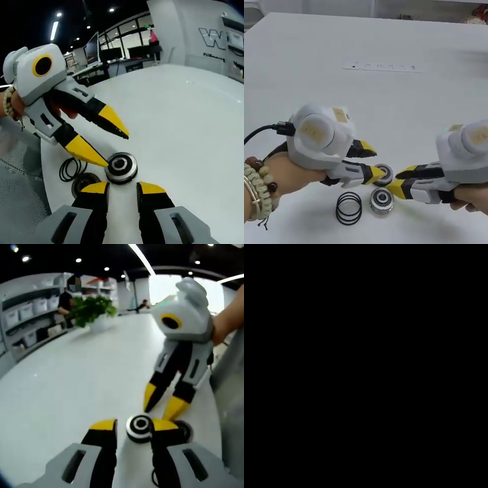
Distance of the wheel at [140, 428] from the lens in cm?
11.9 cm.
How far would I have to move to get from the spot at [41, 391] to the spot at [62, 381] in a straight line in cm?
8.1 cm.
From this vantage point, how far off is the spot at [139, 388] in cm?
21.4 cm.
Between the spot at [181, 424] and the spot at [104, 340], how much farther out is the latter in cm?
42.6 cm.
